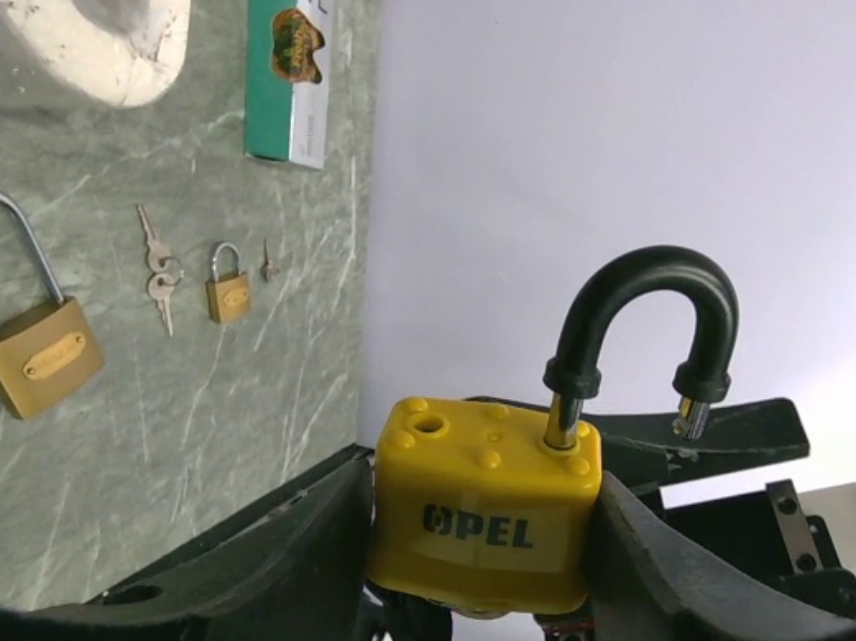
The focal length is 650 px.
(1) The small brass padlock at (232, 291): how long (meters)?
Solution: Somewhere around 0.058m.
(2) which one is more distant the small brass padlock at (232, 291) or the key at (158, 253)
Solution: That would be the small brass padlock.
